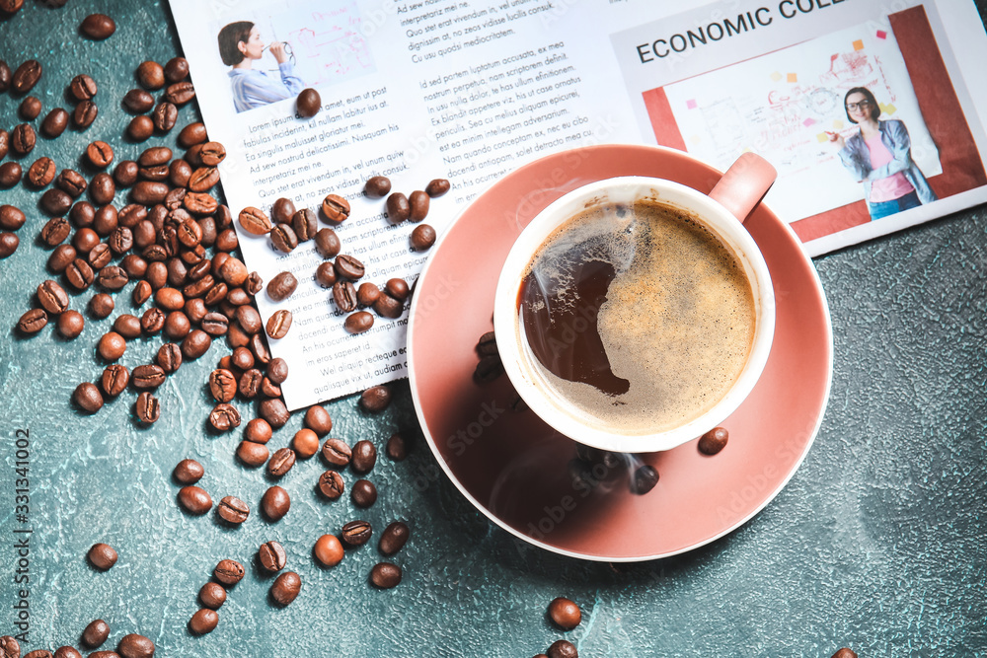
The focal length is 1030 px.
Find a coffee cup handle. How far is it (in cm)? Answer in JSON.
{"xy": [744, 184], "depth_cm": 33.7}
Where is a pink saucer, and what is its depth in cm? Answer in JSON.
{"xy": [544, 456], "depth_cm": 38.3}
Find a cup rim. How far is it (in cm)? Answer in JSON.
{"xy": [551, 401], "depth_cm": 34.7}
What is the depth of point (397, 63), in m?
0.427
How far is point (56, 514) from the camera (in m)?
0.423
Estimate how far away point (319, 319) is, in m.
0.423
